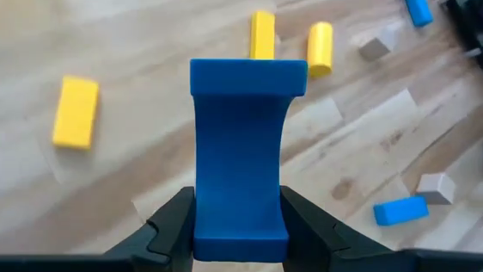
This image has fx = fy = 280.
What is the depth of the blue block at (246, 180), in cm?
8.6
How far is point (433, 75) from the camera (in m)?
0.443
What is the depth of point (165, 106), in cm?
28.3
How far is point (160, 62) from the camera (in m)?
0.290
